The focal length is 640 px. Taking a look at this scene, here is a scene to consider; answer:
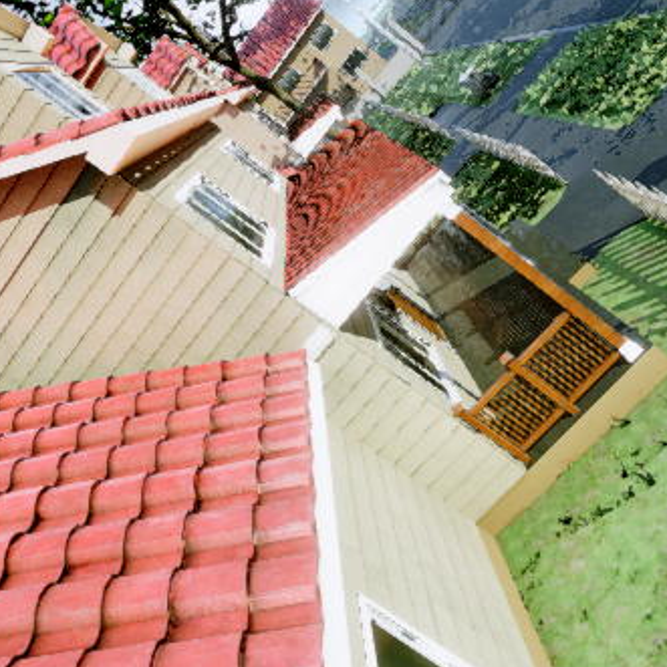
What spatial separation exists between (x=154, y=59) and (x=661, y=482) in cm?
1964

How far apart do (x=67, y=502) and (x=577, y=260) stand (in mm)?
7942

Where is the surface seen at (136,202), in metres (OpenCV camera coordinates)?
(-2.09, -1.39, 6.46)

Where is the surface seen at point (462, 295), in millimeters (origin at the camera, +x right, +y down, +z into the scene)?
(2280, -774, 12063)

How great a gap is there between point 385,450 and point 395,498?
719mm

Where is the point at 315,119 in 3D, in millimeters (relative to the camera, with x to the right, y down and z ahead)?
(-669, -7276, 21081)

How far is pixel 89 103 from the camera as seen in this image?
7958mm

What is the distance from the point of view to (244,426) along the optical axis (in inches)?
232

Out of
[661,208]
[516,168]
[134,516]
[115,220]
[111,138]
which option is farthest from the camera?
[516,168]

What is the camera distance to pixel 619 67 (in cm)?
1320

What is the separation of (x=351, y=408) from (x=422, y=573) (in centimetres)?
191

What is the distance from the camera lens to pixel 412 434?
25.3 ft

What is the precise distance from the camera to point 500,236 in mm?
12167

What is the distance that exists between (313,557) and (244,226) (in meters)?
5.15

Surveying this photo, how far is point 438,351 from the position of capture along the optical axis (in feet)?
33.0

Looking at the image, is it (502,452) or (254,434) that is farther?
(502,452)

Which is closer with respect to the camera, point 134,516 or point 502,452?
point 134,516

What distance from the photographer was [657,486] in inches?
273

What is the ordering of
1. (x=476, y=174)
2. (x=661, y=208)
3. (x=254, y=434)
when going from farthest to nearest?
(x=476, y=174) > (x=661, y=208) > (x=254, y=434)

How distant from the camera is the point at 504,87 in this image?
1918cm

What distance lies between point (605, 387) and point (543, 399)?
92 centimetres

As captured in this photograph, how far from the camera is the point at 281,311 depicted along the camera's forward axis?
7044 mm

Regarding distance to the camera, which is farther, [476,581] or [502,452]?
[502,452]
